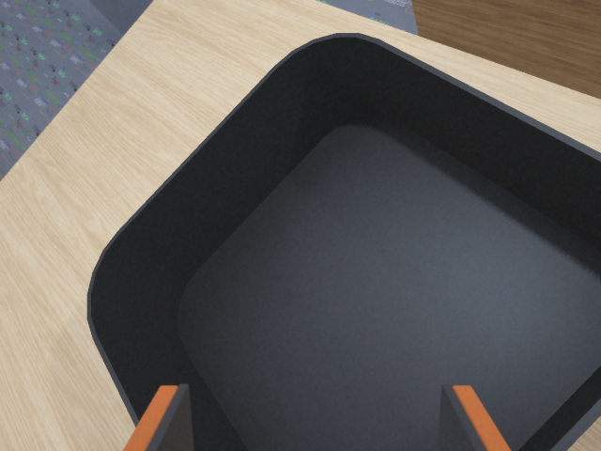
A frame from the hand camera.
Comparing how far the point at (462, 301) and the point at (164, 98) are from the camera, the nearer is the point at (462, 301).
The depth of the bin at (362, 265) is 27cm.
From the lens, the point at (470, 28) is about 78cm away.
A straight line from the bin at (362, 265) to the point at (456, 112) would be 11cm long.
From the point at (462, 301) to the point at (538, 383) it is 5cm.
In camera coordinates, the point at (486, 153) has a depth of 23cm.
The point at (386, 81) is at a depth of 26cm.
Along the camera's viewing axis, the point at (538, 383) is 21cm out.
